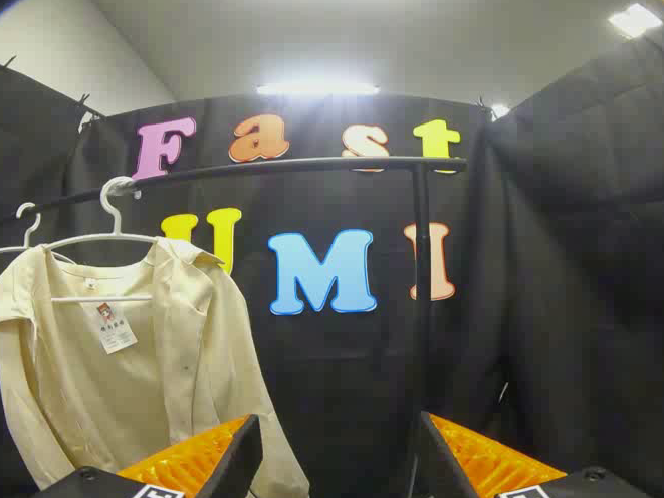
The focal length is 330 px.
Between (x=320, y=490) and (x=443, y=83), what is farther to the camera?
(x=443, y=83)

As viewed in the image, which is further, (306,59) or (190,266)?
(306,59)

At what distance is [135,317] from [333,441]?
92.2 centimetres

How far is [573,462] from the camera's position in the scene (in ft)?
1.59

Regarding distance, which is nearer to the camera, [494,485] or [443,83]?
[494,485]

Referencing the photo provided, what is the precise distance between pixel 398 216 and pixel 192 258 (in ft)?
2.64

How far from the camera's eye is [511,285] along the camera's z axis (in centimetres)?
98.8

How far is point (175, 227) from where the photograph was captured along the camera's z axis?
1060 mm

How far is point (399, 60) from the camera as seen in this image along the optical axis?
2022 millimetres

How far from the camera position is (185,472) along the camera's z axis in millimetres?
75

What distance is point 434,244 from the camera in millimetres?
1078

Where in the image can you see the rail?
(280, 164)

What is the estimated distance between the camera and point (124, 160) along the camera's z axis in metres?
1.10

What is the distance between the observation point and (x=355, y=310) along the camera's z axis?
102.8 cm

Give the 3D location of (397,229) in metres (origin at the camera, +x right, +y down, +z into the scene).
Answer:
(0.224, -0.079, 1.087)

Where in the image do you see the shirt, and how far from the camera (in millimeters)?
(130, 366), 386 millimeters

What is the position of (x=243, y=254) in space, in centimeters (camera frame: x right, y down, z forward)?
(-29.7, 1.7, 104.9)

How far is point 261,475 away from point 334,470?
699 mm

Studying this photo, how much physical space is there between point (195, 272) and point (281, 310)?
0.62 metres
